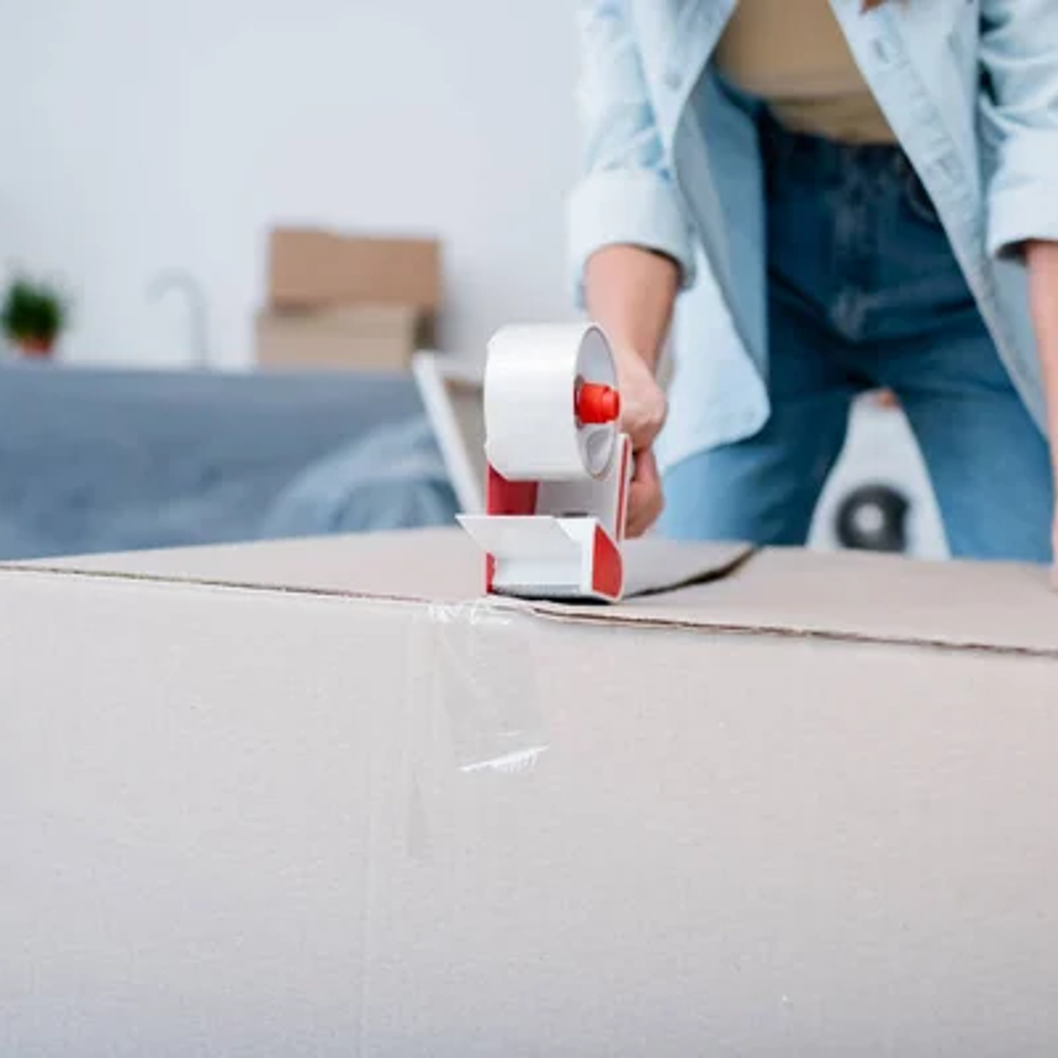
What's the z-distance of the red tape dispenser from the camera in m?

1.68

